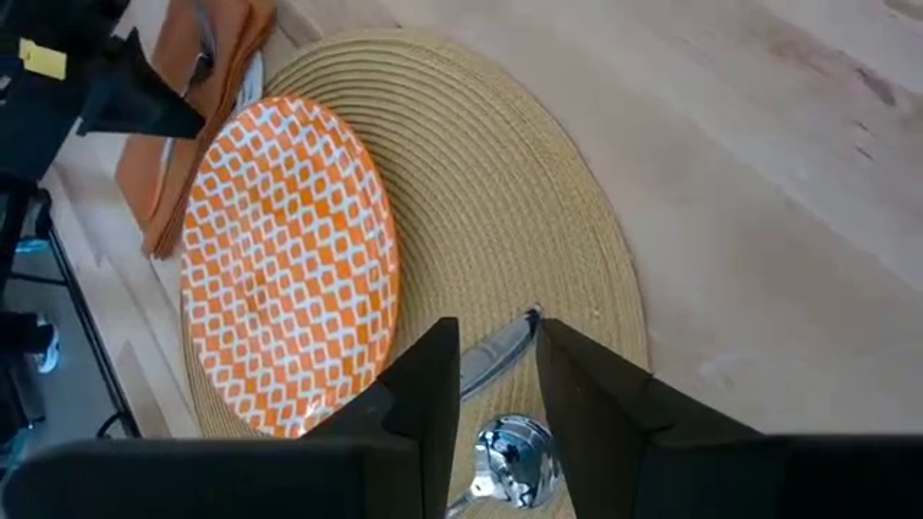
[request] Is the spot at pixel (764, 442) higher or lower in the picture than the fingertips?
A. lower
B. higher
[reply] A.
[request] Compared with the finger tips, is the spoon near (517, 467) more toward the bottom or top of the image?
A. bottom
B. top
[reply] A.
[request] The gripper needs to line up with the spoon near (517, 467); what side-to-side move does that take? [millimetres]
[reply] Right 15 millimetres.
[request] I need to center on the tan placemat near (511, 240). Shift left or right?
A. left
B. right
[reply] B.
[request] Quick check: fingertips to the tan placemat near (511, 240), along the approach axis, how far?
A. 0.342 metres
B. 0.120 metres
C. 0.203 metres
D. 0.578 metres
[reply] B.
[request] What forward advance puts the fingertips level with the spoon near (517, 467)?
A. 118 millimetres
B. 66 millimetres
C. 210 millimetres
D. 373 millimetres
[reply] B.
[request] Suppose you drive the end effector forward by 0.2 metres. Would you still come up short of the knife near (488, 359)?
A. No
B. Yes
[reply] A.
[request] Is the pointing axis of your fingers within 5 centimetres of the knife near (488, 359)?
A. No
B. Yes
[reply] A.
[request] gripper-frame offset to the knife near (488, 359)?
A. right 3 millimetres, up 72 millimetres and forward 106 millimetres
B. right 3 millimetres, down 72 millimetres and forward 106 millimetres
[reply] B.
